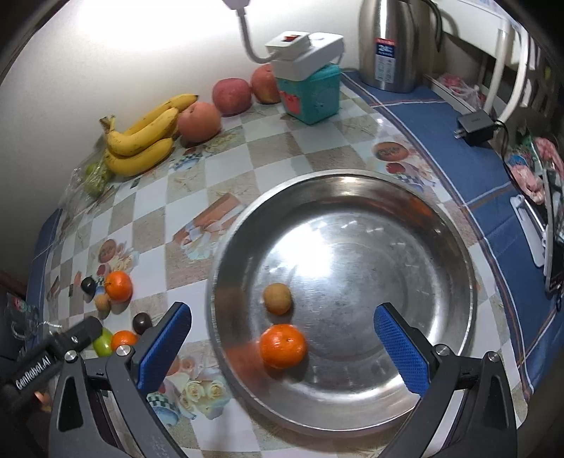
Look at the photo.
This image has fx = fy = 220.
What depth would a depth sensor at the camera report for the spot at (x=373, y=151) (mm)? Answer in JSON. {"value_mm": 246}
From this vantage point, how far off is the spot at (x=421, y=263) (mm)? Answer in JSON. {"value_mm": 177}
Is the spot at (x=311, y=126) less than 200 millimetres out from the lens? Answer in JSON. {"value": false}
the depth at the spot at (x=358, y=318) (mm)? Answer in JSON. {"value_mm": 172}
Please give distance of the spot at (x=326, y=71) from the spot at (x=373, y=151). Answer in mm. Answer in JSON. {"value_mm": 127}
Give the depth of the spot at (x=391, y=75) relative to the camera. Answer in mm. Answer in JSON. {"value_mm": 283}
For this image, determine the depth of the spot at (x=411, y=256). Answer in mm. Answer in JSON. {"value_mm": 183}
